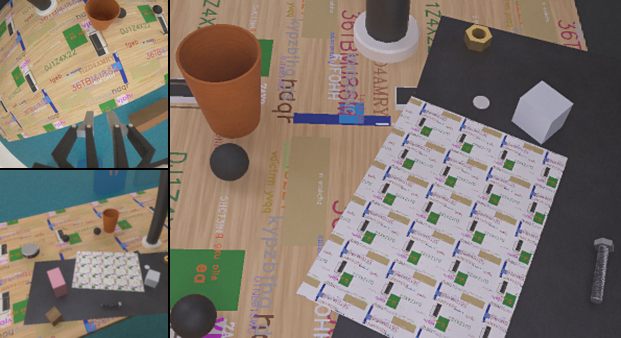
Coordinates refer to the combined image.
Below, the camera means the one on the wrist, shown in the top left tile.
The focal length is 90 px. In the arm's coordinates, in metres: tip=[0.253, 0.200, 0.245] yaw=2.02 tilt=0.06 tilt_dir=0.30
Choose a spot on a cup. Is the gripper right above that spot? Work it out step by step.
Cup: pixel (102, 13)
Going straight down, the gripper lands at: (97, 80)
Error right in the picture ≈ 0.013 m
Error up in the picture ≈ 0.243 m
Picture right, in the arm's axes = (cos(yaw), sin(yaw)) = (cos(2.02), sin(2.02)) = (-0.434, 0.901)
Picture up, in the arm's axes = (-sin(yaw), cos(yaw)) = (-0.901, -0.434)
Move = error right · picture right + error up · picture up = 0.013 · (-0.434, 0.901) + 0.243 · (-0.901, -0.434) = (-0.225, -0.094) m
Goal = tip + move = (0.253, 0.200) + (-0.225, -0.094) = (0.028, 0.106) m
Distance to move = √((-0.225)² + (-0.094)²) = 0.244 m
Lined up (within 0.02 m)? 0.244 ≥ 0.02, so no
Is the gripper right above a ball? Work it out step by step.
Ball: pixel (122, 13)
Going straight down, the gripper lands at: (97, 80)
Error right in the picture ≈ 0.079 m
Error up in the picture ≈ 0.244 m
Picture right, in the arm's axes = (cos(yaw), sin(yaw)) = (cos(2.02), sin(2.02)) = (-0.434, 0.901)
Picture up, in the arm's axes = (-sin(yaw), cos(yaw)) = (-0.901, -0.434)
Move = error right · picture right + error up · picture up = 0.079 · (-0.434, 0.901) + 0.244 · (-0.901, -0.434) = (-0.254, -0.035) m
Goal = tip + move = (0.253, 0.200) + (-0.254, -0.035) = (-0.001, 0.165) m
Distance to move = √((-0.254)² + (-0.035)²) = 0.256 m
Lined up (within 0.02 m)? 0.256 ≥ 0.02, so no
